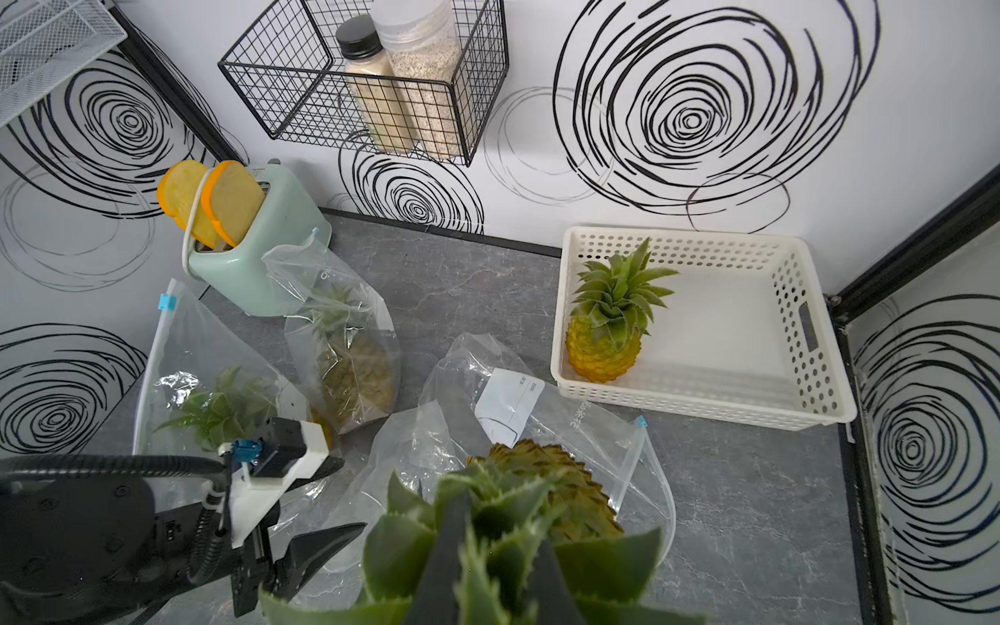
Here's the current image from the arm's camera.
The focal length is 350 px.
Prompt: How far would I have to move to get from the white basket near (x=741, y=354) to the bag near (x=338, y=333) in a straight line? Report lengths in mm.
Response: 584 mm.

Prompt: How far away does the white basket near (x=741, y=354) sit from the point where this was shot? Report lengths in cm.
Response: 51.1 cm.

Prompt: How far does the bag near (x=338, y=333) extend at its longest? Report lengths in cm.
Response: 25.0 cm.

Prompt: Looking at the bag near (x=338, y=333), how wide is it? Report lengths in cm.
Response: 14.9 cm.

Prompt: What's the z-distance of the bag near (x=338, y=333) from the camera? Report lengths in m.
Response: 0.494 m.

